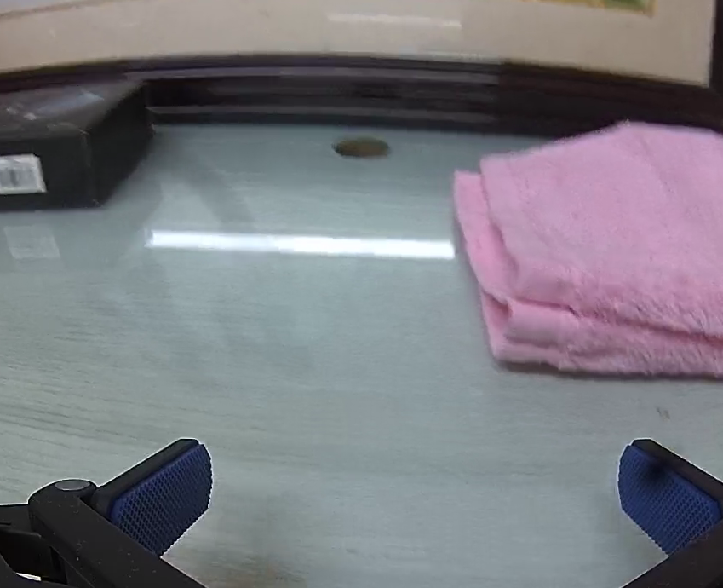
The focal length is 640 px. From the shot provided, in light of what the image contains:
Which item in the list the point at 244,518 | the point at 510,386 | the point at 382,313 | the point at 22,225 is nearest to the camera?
the point at 244,518

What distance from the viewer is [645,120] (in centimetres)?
38.7

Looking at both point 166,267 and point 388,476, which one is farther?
point 166,267

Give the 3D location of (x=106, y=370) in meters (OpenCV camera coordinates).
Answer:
(-0.095, 0.028, 0.222)

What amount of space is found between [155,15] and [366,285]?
0.287 m

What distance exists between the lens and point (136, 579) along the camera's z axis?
7.0 centimetres

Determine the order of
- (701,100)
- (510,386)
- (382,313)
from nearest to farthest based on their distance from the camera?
(510,386), (382,313), (701,100)

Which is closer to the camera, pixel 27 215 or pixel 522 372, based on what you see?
pixel 522 372

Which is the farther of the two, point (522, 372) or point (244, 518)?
point (522, 372)

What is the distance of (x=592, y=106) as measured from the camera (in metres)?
0.389

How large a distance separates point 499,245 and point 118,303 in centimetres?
16.1

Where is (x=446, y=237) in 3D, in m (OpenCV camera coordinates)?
(0.040, -0.027, 0.300)

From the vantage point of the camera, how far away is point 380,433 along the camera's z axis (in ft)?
0.646

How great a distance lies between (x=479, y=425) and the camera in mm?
199

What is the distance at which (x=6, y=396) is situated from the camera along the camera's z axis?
0.684ft

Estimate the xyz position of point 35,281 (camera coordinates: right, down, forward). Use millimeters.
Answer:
(-154, -6, 272)

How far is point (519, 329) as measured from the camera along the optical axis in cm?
21.1

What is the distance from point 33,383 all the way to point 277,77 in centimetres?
27.3

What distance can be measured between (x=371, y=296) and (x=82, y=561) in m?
0.193

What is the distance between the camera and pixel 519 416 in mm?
202

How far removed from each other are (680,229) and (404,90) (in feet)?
0.730

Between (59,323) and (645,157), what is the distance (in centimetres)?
28.7

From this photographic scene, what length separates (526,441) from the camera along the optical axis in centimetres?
19.3
